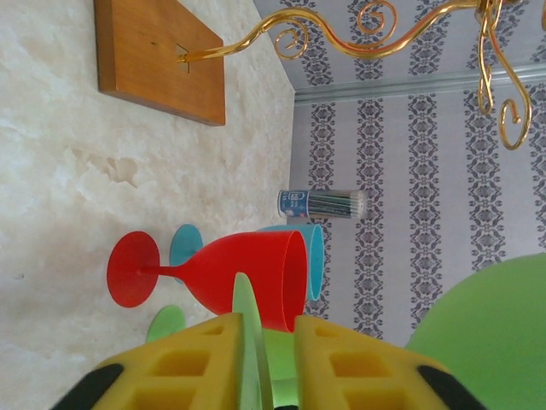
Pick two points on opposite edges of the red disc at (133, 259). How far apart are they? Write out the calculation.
Actual size ≈ 7.3 cm
Opposite edges: (128, 306), (137, 232)
Apparent size = sqrt((137 - 128)^2 + (306 - 232)^2) = 75 px
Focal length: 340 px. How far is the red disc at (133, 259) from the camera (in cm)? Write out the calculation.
Distance from the camera = focal length * actual size / apparent size = 340 * 7.3 / 75 = 33.1 cm
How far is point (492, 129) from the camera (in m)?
0.826
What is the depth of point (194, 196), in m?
0.441
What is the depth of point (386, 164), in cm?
89.3
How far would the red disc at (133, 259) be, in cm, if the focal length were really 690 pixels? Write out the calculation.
Distance from the camera = focal length * actual size / apparent size = 690 * 7.3 / 75 = 67.2 cm
